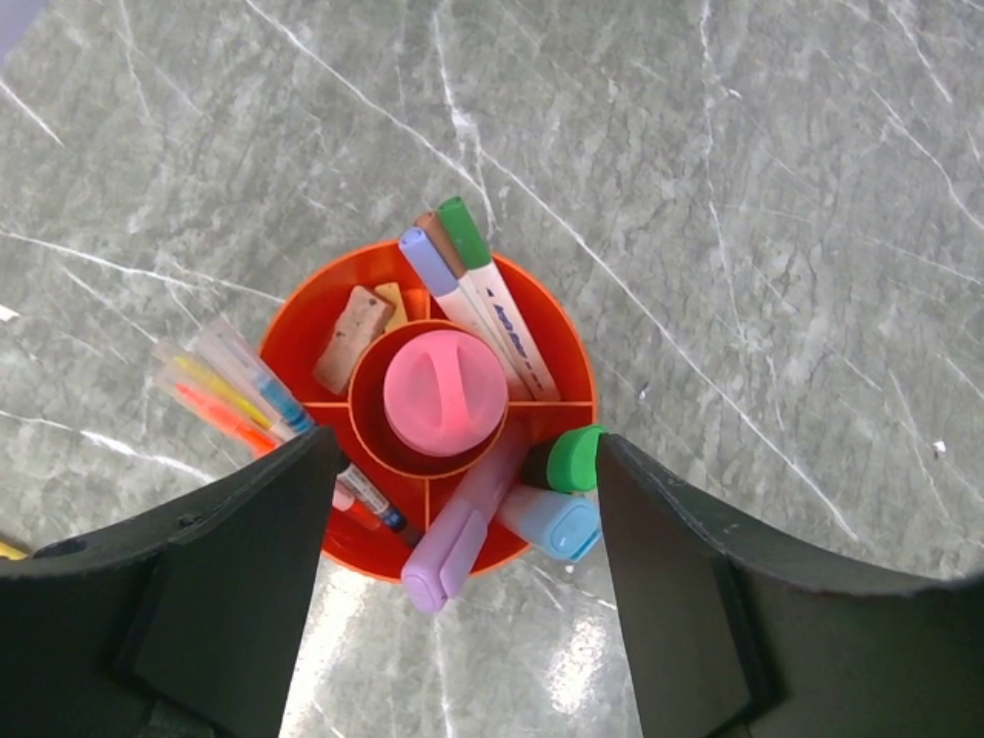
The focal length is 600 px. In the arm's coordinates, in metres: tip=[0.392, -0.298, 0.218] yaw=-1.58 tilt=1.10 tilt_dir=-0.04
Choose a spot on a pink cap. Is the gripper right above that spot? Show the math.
Pink cap: at (446, 392)
Where the gripper would land: (461, 465)
Gap right in the picture: about -0.006 m
Gap up in the picture: about 0.020 m
Picture right, in the arm's axes = (cos(yaw), sin(yaw)) = (cos(-1.58), sin(-1.58)) = (-0.009, -1.000)
Picture up, in the arm's axes = (-sin(yaw), cos(yaw)) = (1.000, -0.009)
Move = gap right * picture right + gap up * picture up = -0.006 * (-0.009, -1.000) + 0.020 * (1.000, -0.009) = (0.020, 0.006) m
New position = tip + move = (0.392, -0.298) + (0.020, 0.006) = (0.412, -0.292) m
Distance to move = sqrt(0.020^2 + 0.006^2) = 0.021 m
Lined up (within 0.02 m)? 0.021 >= 0.02, so no
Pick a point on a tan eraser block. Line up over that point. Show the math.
Tan eraser block: at (360, 323)
Where the gripper would land: (461, 465)
Gap right in the picture: about -0.051 m
Gap up in the picture: about 0.072 m
Picture right, in the arm's axes = (cos(yaw), sin(yaw)) = (cos(-1.58), sin(-1.58)) = (-0.009, -1.000)
Picture up, in the arm's axes = (-sin(yaw), cos(yaw)) = (1.000, -0.009)
Move = gap right * picture right + gap up * picture up = -0.051 * (-0.009, -1.000) + 0.072 * (1.000, -0.009) = (0.072, 0.050) m
New position = tip + move = (0.392, -0.298) + (0.072, 0.050) = (0.464, -0.248) m
Distance to move = sqrt(0.072^2 + 0.050^2) = 0.088 m
Lined up to begin with (within 0.02 m)? 0.088 >= 0.02, so no
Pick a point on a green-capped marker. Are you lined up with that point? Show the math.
Green-capped marker: at (558, 465)
Where the gripper would land: (461, 465)
Gap right in the picture: about 0.038 m
Gap up in the picture: about 0.000 m
Picture right, in the arm's axes = (cos(yaw), sin(yaw)) = (cos(-1.58), sin(-1.58)) = (-0.009, -1.000)
Picture up, in the arm's axes = (-sin(yaw), cos(yaw)) = (1.000, -0.009)
Move = gap right * picture right + gap up * picture up = 0.038 * (-0.009, -1.000) + 0.000 * (1.000, -0.009) = (0.000, -0.038) m
New position = tip + move = (0.392, -0.298) + (0.000, -0.038) = (0.392, -0.336) m
Distance to move = sqrt(0.000^2 + (-0.038)^2) = 0.038 m
Lined up (within 0.02 m)? 0.038 >= 0.02, so no
